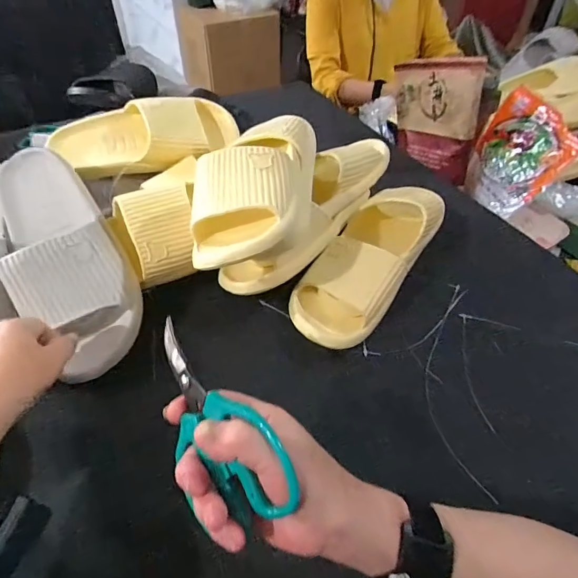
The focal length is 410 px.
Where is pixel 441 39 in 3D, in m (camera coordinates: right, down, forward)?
(0.482, -0.788, 1.299)

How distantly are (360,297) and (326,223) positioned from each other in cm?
10.8

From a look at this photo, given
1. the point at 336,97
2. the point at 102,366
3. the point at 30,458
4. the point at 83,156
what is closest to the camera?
the point at 30,458

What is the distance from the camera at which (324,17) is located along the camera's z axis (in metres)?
1.138

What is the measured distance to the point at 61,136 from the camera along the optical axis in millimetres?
555

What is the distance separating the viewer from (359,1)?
1166 millimetres

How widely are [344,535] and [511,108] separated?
726 mm

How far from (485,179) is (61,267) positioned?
0.674 m

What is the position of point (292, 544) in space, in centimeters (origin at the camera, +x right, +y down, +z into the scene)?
(0.2, 16.1, 25.9)

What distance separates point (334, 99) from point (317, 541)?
115.6 centimetres

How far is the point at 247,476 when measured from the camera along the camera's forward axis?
9.93 inches

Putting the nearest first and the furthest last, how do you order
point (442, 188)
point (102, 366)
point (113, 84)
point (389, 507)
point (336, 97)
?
point (389, 507) < point (102, 366) < point (113, 84) < point (442, 188) < point (336, 97)

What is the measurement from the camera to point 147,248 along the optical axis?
45.6 centimetres

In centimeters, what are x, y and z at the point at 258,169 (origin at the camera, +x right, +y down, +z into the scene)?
(-3.0, -11.5, 39.7)

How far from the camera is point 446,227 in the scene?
76.4cm

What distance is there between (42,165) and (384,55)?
127.6cm

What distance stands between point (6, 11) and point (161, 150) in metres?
1.101

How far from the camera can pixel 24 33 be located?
3.998 feet

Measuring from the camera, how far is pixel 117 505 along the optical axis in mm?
362

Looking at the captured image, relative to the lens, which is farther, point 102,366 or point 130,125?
point 130,125

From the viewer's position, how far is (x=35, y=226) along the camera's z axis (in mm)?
464

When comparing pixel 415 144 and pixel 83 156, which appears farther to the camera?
pixel 415 144

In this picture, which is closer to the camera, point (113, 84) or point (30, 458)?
point (30, 458)
